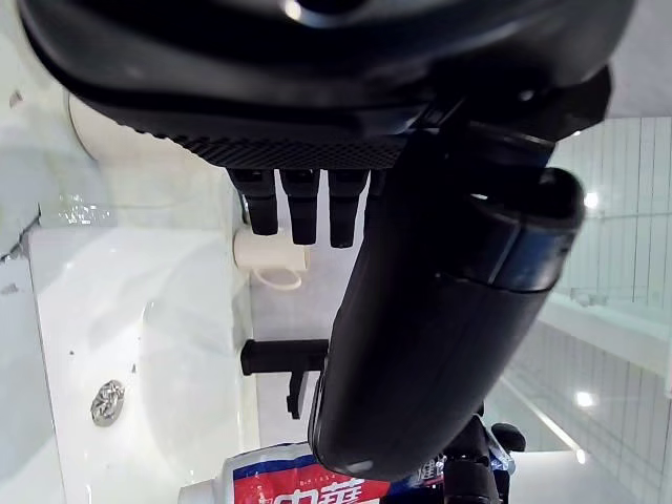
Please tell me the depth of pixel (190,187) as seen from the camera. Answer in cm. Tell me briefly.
36.2 cm, roughly.
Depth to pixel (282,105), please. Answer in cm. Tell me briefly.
4.9 cm, roughly.
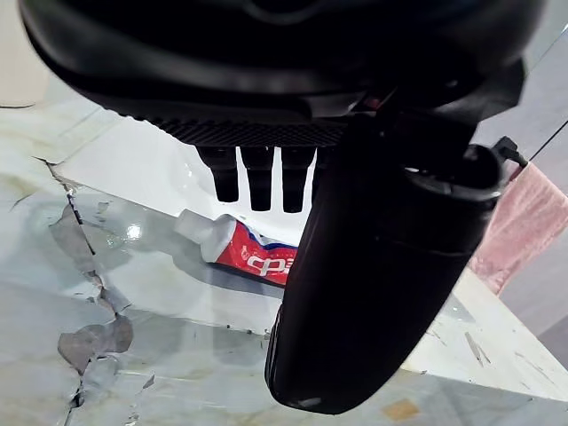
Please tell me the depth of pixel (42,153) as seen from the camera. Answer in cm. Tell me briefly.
17.0 cm, roughly.
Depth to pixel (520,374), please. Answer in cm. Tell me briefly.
26.9 cm, roughly.
